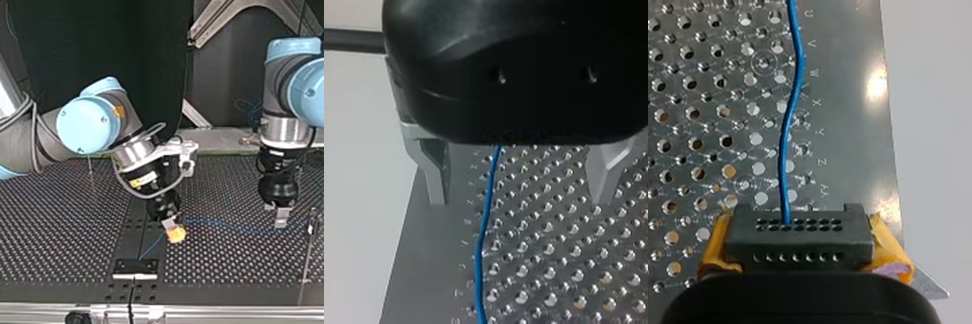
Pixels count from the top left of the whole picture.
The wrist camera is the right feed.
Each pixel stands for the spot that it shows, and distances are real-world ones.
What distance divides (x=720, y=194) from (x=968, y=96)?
0.185m

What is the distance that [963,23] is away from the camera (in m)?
0.295

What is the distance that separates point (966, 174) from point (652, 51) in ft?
0.753

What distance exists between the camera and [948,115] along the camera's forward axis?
11.46 inches

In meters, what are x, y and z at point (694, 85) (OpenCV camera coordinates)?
(-0.077, -0.051, 0.269)

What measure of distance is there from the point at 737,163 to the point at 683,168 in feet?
0.116

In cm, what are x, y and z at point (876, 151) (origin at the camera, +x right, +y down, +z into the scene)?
(4.5, -0.7, 27.7)

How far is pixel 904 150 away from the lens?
0.287 meters

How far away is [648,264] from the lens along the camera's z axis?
0.257 meters

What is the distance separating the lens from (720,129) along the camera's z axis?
0.267m

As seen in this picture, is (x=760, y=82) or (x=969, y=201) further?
(x=969, y=201)

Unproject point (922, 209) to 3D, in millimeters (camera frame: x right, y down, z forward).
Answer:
(79, 34, 289)

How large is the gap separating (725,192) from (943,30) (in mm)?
188

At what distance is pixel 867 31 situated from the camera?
0.282 metres

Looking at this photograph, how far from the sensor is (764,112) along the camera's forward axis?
27.1cm

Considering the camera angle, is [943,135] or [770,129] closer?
[770,129]

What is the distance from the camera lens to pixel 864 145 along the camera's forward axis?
0.277 meters

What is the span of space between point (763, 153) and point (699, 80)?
0.064 m

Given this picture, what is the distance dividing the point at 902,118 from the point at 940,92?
32 millimetres

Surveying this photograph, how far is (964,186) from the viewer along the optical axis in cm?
29.2
